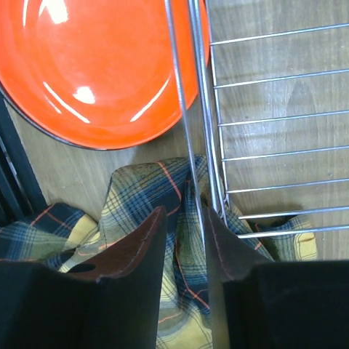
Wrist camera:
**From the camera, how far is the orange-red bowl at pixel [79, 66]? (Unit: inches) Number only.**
8.6

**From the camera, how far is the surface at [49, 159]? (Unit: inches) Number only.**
11.1

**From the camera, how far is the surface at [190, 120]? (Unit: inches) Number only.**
9.9

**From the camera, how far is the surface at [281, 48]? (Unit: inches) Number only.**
8.7

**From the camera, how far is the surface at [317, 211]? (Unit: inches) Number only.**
10.7

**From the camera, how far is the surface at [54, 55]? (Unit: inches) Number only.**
8.5

